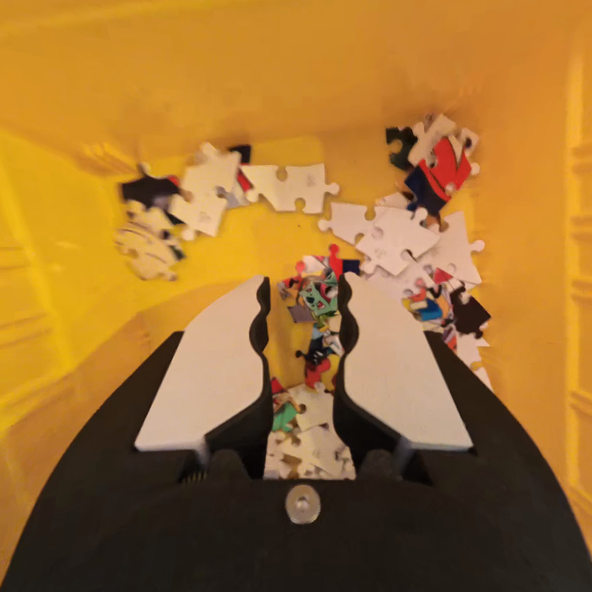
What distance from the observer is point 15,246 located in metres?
0.098

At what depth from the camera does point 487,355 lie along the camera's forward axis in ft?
0.509

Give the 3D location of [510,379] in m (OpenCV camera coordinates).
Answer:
(0.107, 0.042, 0.141)

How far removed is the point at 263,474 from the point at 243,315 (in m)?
0.120

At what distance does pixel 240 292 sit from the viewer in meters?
0.113

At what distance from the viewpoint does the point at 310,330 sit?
0.521 ft

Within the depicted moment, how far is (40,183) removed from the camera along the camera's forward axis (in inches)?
4.46

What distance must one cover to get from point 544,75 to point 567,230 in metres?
0.053

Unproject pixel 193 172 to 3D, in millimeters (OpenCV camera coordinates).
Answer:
(-49, -59, 143)

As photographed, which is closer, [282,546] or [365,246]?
[282,546]

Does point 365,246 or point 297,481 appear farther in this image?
point 365,246

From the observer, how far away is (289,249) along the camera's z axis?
15.2 centimetres

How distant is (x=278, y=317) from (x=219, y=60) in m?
0.108

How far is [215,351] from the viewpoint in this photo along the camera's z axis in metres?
0.085

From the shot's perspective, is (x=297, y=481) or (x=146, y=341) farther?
(x=146, y=341)

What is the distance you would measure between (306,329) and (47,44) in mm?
136

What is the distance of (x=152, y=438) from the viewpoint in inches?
2.49

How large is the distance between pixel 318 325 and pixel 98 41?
130 millimetres

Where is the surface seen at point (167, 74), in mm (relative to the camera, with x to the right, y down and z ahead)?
(-41, -72, 97)

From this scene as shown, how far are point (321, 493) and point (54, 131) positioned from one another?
14.8 centimetres

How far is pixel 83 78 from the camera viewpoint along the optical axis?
93mm
